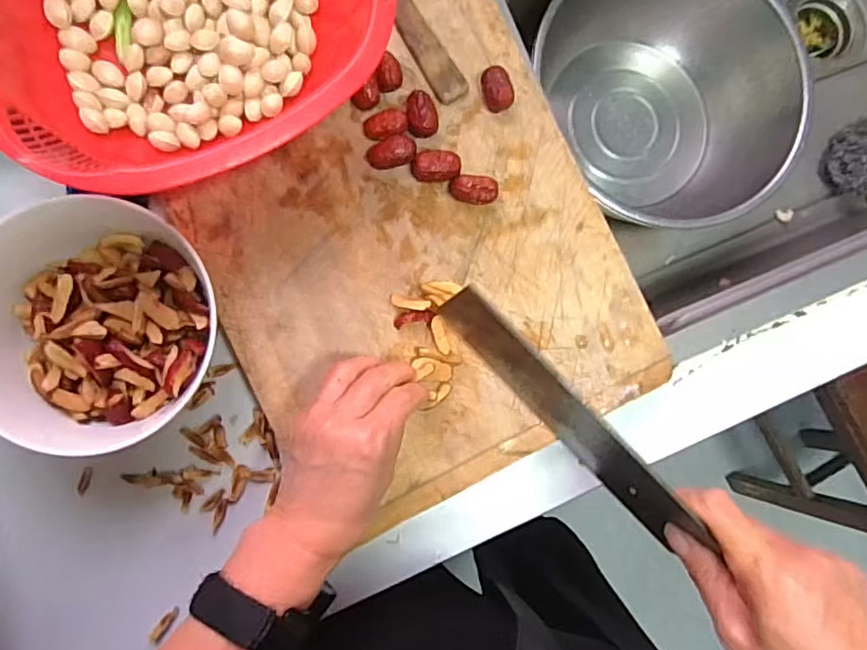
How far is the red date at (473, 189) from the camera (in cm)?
41.5
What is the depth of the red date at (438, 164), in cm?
41.6
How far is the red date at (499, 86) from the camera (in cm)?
42.0
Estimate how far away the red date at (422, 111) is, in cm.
41.0
